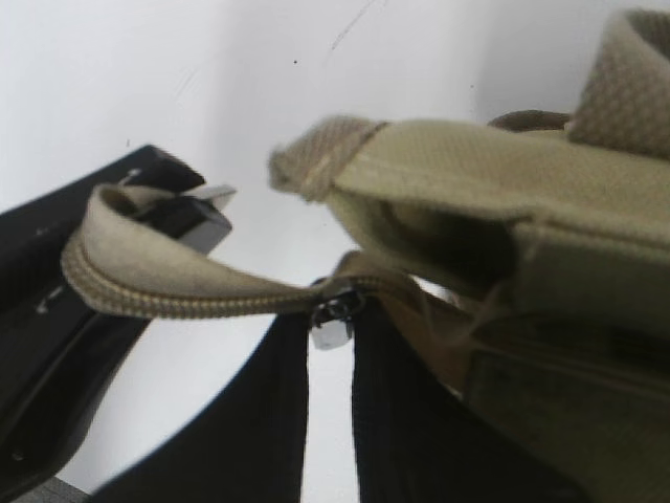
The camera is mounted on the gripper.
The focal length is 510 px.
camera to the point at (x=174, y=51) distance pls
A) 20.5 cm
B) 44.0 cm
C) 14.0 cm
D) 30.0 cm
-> D
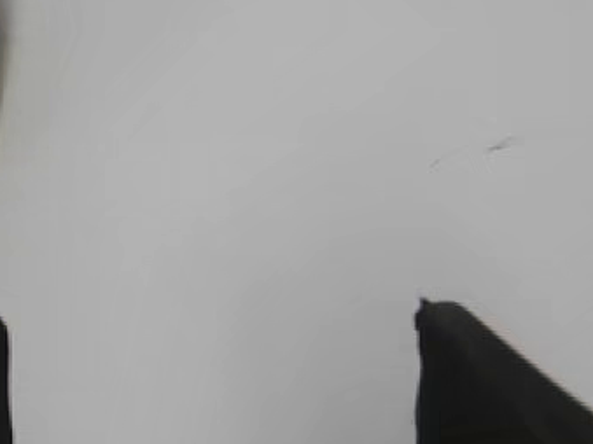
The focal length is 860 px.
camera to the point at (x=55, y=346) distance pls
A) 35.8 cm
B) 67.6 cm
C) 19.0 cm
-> A
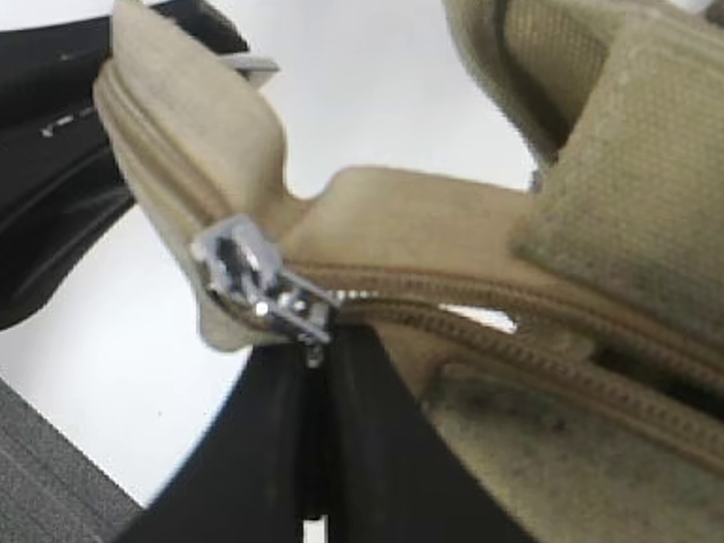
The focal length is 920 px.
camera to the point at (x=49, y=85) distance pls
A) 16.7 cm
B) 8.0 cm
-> A
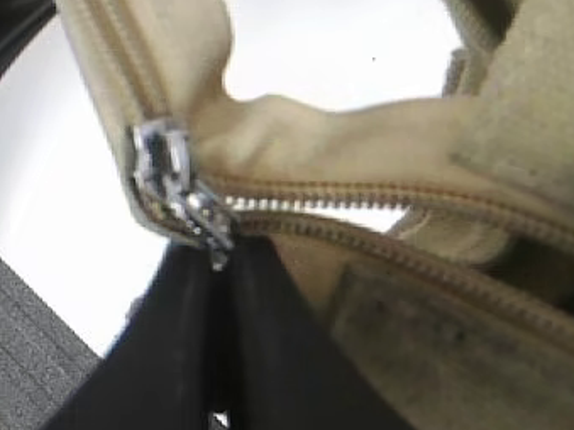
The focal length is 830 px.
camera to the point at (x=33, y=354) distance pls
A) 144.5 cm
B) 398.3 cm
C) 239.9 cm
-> A
